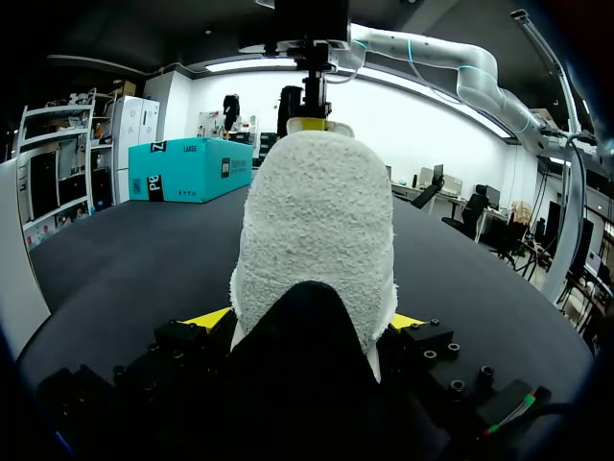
What is the distance between the camera and the spot at pixel (424,256)?
(a) 276 mm (b) 438 mm
=> (a) 276 mm
Judging from the image, how far is the spot at pixel (376,100) from the spot at pixel (356,269)?
(a) 3705 mm (b) 2161 mm
=> (a) 3705 mm
What's the length of the vector from the spot at pixel (271,184) to the spot at pixel (198,293)?
(a) 133 mm (b) 79 mm (c) 222 mm
=> (a) 133 mm
How far does the spot at pixel (339,162) lie from the point of view of this shot?
(a) 69 mm (b) 100 mm
=> (a) 69 mm
How far off is the spot at pixel (203,107) from whoever took this picture?
(a) 2853 mm (b) 832 mm (c) 449 mm (d) 1540 mm
=> (a) 2853 mm
